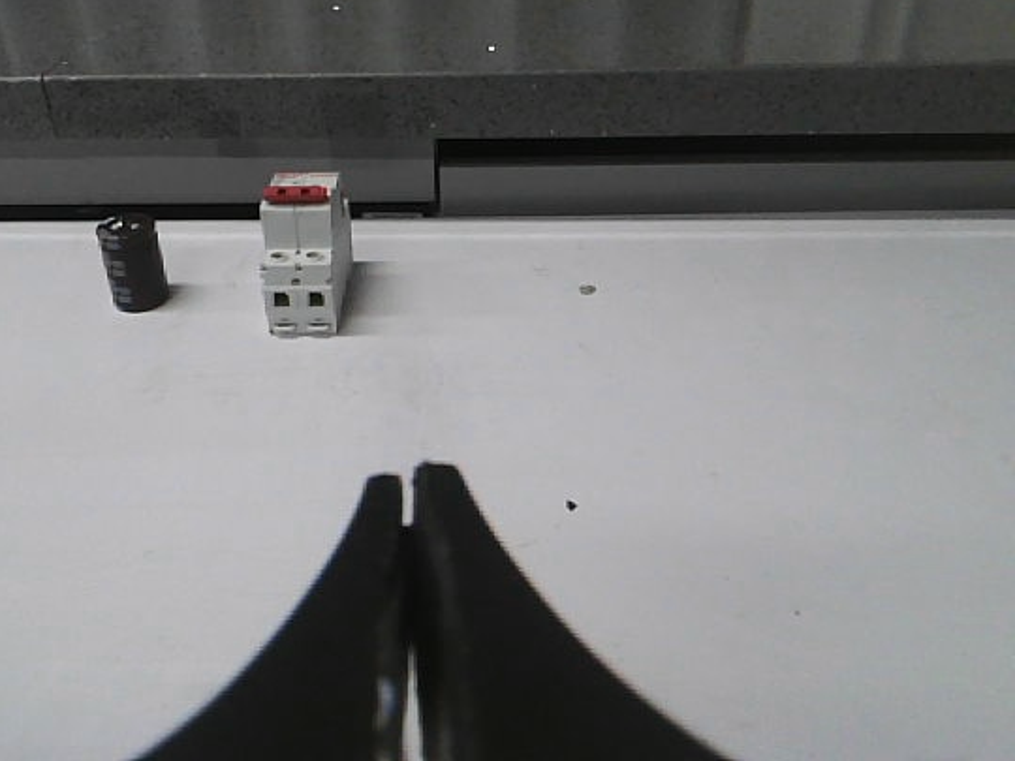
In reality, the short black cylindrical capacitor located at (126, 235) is 3 centimetres wide.
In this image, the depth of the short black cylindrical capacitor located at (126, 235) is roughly 48 centimetres.
